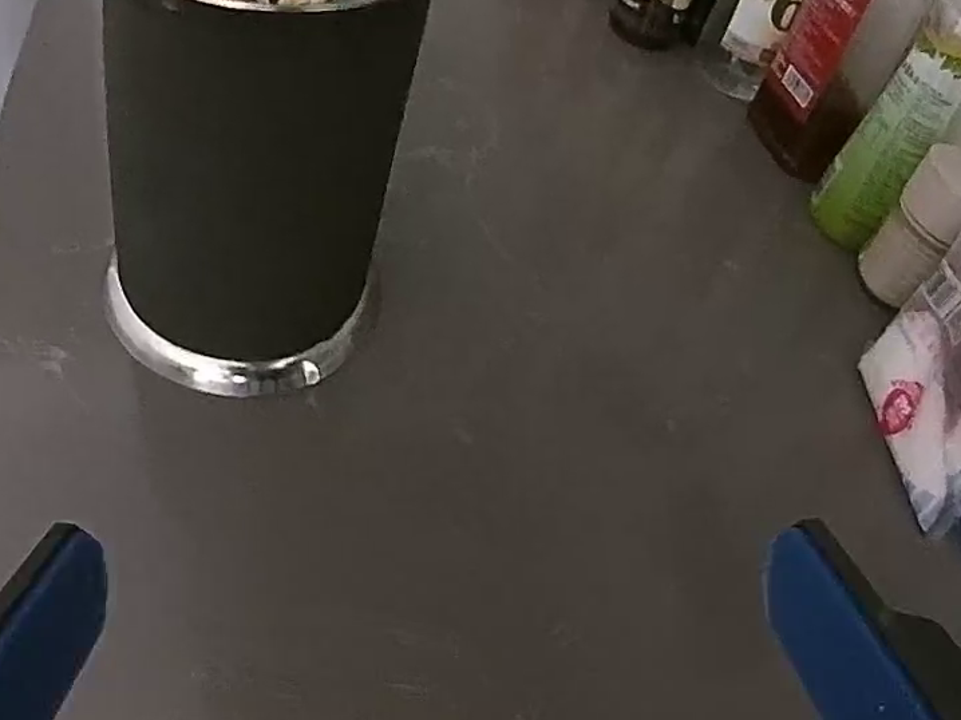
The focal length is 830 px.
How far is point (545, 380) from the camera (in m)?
0.356
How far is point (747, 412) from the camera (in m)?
0.368
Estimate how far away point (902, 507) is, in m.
0.349
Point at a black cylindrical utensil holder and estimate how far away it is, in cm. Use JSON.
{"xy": [254, 121], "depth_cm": 23.2}
